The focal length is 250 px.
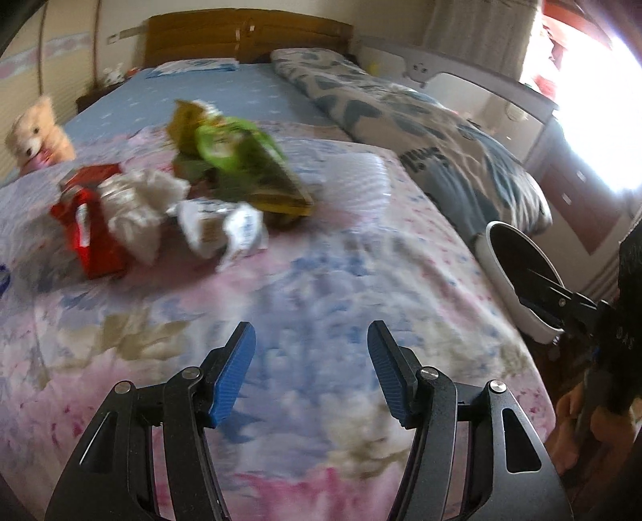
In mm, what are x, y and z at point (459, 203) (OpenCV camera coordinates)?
(293, -117, 408)

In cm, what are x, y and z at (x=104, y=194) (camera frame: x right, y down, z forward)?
(-14.1, -4.8, 12.3)

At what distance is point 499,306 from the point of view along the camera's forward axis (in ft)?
0.67

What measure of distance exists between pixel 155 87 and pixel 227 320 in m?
1.40

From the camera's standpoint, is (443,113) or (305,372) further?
(443,113)

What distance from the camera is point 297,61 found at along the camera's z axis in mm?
1289

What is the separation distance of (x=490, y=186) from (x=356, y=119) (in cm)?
39.1

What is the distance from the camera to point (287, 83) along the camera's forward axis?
1062 mm

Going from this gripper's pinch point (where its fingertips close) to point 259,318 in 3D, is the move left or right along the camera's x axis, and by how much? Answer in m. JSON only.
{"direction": "left", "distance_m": 0.032}

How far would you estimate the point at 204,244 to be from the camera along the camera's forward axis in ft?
0.49

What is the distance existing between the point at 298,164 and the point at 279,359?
0.24 m

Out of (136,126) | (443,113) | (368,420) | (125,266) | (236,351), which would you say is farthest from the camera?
(443,113)

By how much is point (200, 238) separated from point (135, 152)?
271 millimetres

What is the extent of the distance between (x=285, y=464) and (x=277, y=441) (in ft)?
0.05

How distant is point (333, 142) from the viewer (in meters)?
0.37

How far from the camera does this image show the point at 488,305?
0.20 metres

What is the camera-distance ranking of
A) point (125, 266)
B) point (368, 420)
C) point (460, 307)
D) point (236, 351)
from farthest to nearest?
point (460, 307) > point (125, 266) > point (368, 420) > point (236, 351)

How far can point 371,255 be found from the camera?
0.711 feet

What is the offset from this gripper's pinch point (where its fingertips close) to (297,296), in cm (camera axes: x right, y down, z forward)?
(-0.8, -1.1, 4.5)

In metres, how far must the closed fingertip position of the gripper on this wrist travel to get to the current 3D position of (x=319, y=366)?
0.03

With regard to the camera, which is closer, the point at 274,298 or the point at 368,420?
the point at 368,420

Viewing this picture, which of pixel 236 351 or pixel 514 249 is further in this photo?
pixel 514 249

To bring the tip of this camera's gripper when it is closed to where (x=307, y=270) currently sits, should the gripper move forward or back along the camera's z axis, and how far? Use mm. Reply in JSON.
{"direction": "forward", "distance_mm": 62}

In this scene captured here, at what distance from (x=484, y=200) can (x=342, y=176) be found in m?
0.39

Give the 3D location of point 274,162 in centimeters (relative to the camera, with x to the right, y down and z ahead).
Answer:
(-2.7, -8.2, 18.7)

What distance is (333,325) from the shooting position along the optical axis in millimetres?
165

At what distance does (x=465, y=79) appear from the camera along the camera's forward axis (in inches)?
29.45
